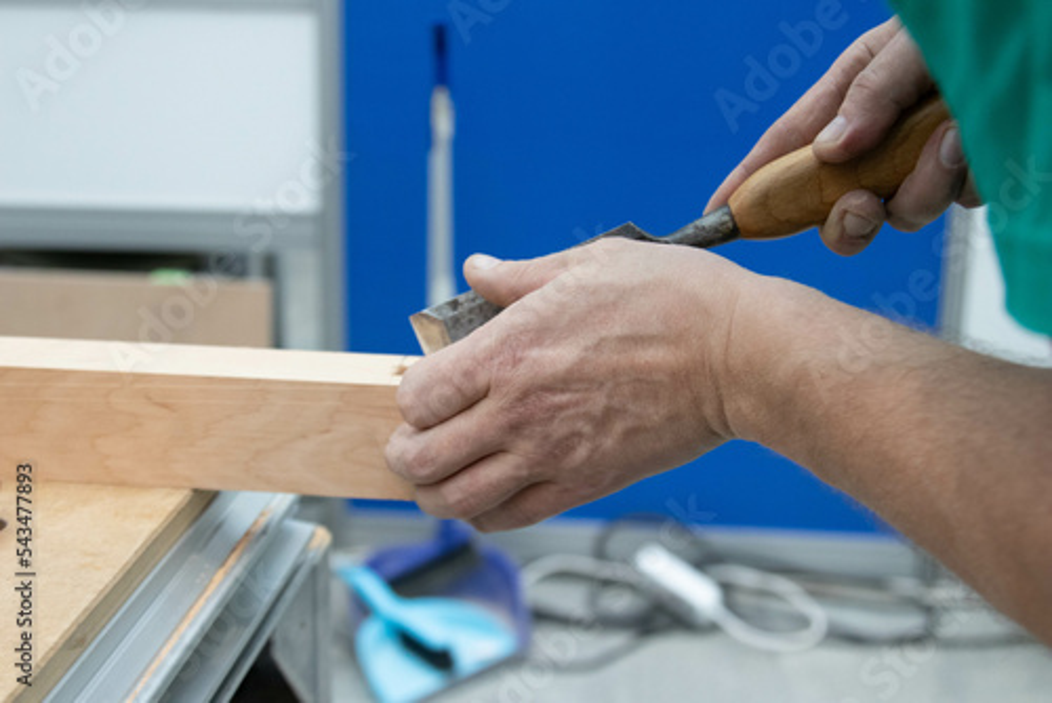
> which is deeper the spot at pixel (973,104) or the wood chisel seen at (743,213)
That would be the wood chisel seen at (743,213).
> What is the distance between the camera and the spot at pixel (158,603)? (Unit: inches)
It's about 24 in away.
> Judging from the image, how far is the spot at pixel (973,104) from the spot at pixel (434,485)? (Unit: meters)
It's about 0.28 m.
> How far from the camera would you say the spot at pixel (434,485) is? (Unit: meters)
It's 0.65 m away.
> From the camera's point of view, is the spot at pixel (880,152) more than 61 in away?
no
